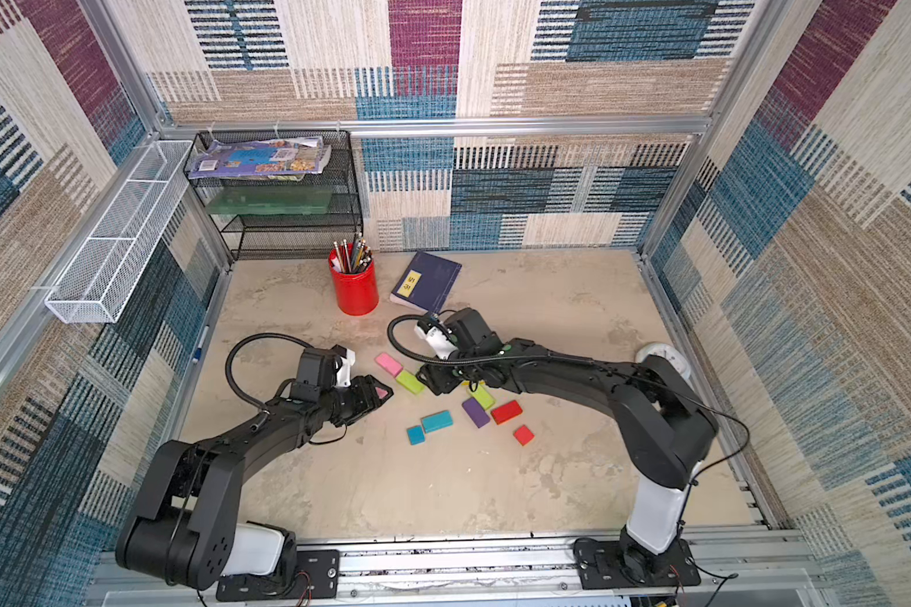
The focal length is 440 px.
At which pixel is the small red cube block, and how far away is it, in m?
(522, 434), 0.908 m
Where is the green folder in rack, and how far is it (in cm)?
(229, 201), 101.7 cm
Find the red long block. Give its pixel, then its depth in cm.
(511, 409), 93.6 cm
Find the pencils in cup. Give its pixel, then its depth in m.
(355, 256), 1.047 m
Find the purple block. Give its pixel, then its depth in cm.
(470, 406), 93.9 cm
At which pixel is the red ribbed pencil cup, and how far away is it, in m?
(357, 293), 1.081 m
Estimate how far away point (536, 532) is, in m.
0.810
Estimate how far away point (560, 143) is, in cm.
102.8
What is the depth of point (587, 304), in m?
1.123
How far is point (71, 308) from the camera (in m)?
0.687
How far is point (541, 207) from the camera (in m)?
1.178
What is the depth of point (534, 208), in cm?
117.4
